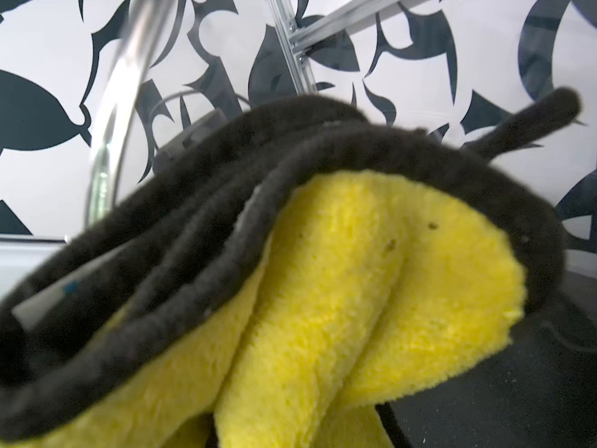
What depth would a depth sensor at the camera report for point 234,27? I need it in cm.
63.6 centimeters.
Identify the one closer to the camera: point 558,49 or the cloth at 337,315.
The cloth at 337,315.
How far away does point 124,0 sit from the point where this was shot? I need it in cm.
52.1 centimeters.
